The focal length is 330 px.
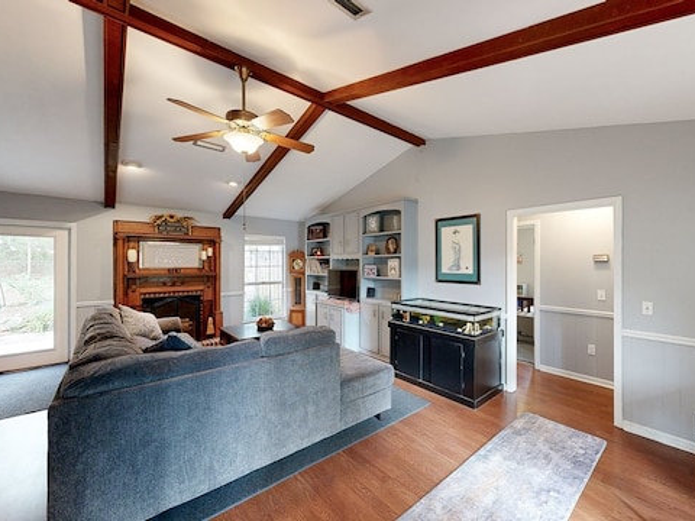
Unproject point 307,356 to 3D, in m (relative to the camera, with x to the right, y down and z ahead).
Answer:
(-0.28, 0.73, 2.53)

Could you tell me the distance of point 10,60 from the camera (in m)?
2.77

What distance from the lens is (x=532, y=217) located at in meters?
4.33

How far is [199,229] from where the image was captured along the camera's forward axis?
6.06 meters

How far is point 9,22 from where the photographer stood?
2457 mm

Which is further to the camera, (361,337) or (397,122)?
(361,337)

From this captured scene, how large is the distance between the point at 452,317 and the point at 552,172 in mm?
1868

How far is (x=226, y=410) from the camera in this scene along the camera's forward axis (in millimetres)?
2175

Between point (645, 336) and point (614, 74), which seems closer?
point (614, 74)

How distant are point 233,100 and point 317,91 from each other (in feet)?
2.83

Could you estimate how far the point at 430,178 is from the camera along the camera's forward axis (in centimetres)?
446

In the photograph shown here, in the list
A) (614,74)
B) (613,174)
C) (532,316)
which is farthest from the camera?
(532,316)

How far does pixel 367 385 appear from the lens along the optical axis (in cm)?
293

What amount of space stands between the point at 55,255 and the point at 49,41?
351 cm

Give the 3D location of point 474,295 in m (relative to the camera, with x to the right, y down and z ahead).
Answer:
(1.61, 0.44, 3.96)

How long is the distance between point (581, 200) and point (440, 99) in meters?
1.69

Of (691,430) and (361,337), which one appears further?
(361,337)

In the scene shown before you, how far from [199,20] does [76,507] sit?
3.03 m

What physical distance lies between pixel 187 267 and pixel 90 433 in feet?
14.6

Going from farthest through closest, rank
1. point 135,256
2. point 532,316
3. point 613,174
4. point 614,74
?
point 135,256, point 532,316, point 613,174, point 614,74

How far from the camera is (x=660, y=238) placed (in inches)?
99.7

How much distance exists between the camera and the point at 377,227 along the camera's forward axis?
5.13 metres

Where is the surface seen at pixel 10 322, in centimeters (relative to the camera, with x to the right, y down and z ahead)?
(-446, 82, 486)
